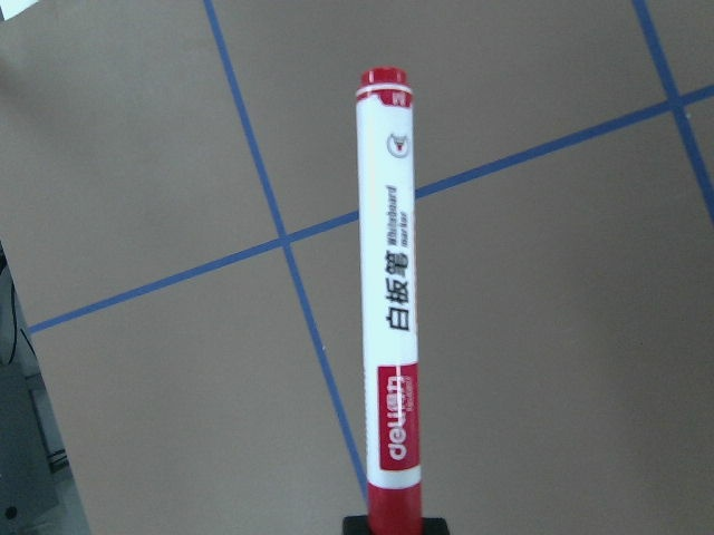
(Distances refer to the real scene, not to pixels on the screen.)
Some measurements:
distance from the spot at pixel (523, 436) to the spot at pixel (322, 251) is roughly 11.0 in
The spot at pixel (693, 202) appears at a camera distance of 18.1 in.
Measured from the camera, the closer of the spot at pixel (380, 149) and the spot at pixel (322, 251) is the spot at pixel (380, 149).
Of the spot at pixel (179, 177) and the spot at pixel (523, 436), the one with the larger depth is the spot at pixel (179, 177).
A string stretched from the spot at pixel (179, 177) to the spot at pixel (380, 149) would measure 20.3 in.
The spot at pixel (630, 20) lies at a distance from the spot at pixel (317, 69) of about 11.8 in.
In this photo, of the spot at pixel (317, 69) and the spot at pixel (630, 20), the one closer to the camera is the spot at pixel (630, 20).
